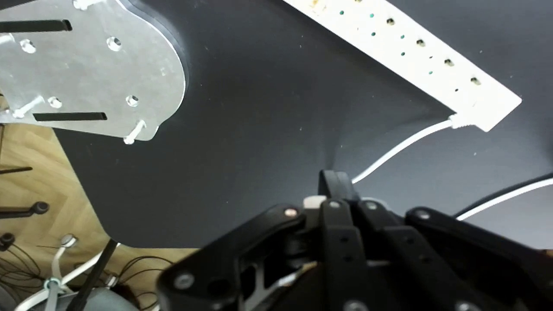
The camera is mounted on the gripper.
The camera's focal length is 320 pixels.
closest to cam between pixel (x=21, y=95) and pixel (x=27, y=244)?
Pixel (x=21, y=95).

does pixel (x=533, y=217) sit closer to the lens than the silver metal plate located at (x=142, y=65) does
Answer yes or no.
No.

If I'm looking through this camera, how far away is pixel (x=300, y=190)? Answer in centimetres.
About 50.2 cm.

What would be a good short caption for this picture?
Robot gripper above a dark tabletop

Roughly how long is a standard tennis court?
About 24 metres

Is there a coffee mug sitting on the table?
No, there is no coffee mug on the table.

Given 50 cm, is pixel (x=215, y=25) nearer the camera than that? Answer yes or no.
Yes.

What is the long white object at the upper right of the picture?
It looks like a white power strip with a cord coming out of one end.

